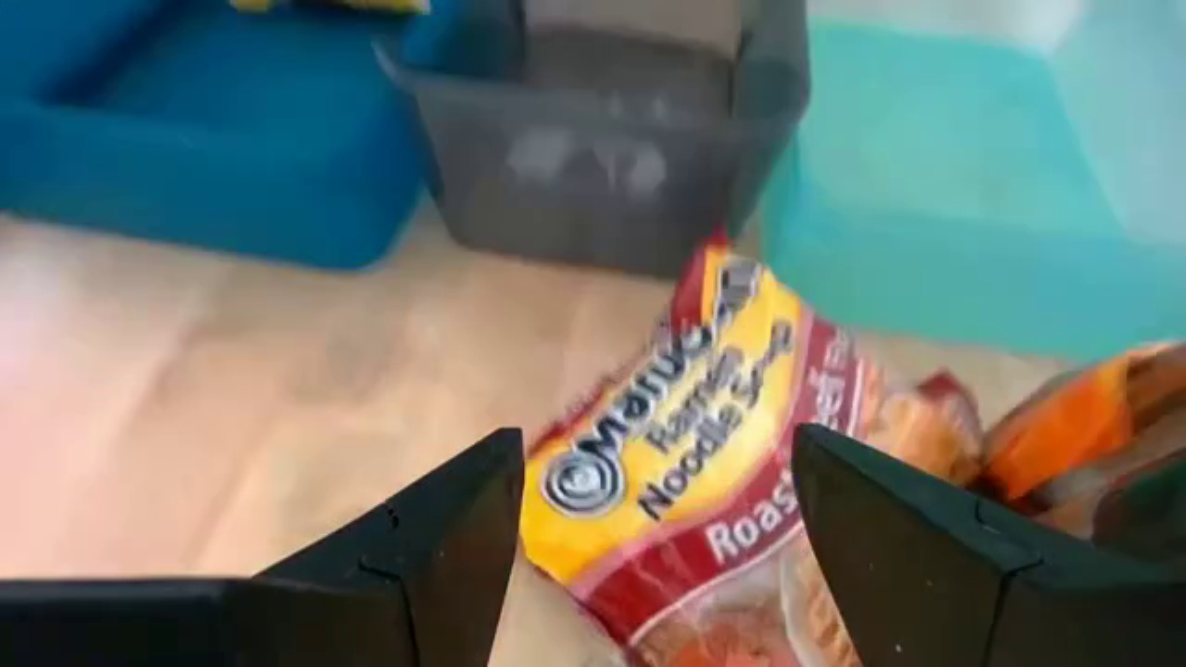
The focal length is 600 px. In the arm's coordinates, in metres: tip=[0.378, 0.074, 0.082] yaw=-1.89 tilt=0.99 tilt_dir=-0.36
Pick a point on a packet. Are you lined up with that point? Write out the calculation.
Packet: pixel (690, 451)
Going straight down, the gripper lands at: (626, 539)
Offset right in the picture ≈ 0.017 m
Offset up in the picture ≈ 0.021 m
Picture right, in the arm's axes = (cos(yaw), sin(yaw)) = (cos(-1.89), sin(-1.89)) = (-0.314, -0.949)
Picture up, in the arm's axes = (-sin(yaw), cos(yaw)) = (0.949, -0.314)
Move = offset right · picture right + offset up · picture up = 0.017 · (-0.314, -0.949) + 0.021 · (0.949, -0.314) = (0.015, -0.023) m
Goal = tip + move = (0.378, 0.074) + (0.015, -0.023) = (0.393, 0.051) m
Distance to move = √(0.015² + (-0.023)²) = 0.027 m
Lined up (within 0.02 m)? 0.027 ≥ 0.02, so no
